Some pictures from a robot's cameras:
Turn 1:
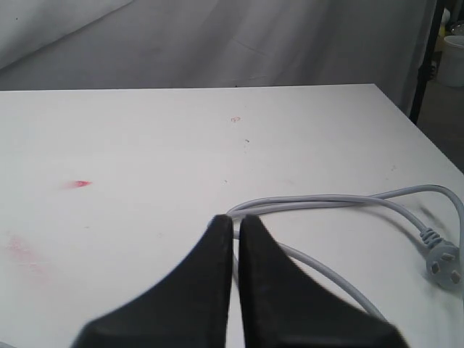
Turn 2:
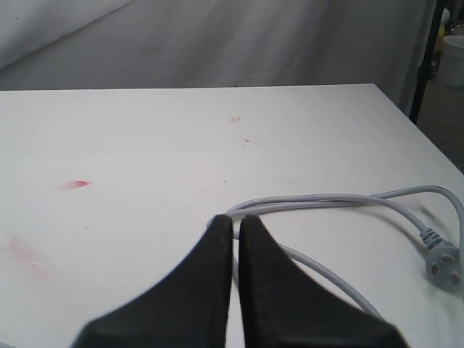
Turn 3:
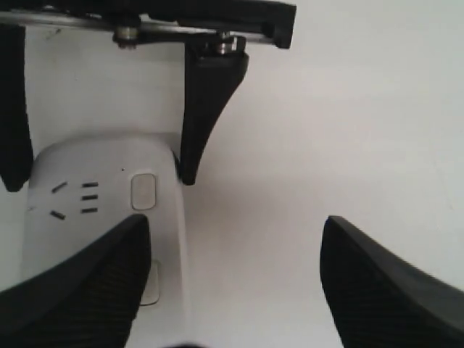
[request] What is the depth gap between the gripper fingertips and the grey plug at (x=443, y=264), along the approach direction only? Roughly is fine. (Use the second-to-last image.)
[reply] 155 millimetres from the fingertips.
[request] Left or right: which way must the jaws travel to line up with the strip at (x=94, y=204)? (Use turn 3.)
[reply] Left.
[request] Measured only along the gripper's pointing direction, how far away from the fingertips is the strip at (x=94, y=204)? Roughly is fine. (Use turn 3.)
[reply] 51 millimetres ahead.
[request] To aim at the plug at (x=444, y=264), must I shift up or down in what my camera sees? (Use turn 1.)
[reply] Looks like down.
